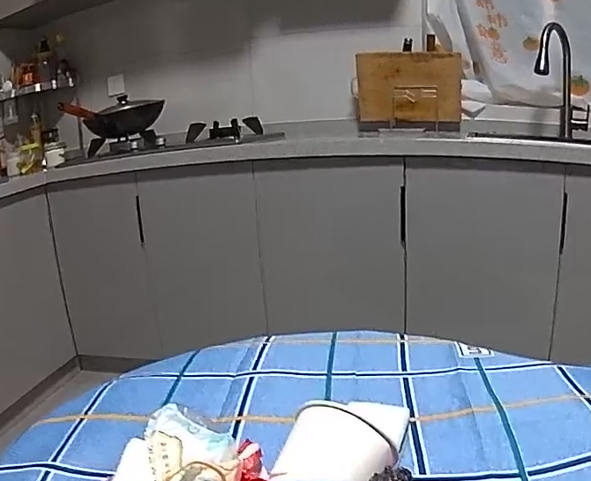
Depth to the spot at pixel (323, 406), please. The distance from the camera to the spot at pixel (323, 406) is 326 millimetres.
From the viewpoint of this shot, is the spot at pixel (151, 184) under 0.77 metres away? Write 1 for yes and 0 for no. 0
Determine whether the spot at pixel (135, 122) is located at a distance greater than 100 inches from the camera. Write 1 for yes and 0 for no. 0
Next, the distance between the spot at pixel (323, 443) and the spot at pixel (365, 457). The distance of the spot at pixel (323, 443) from the spot at pixel (365, 457) is about 26 millimetres.
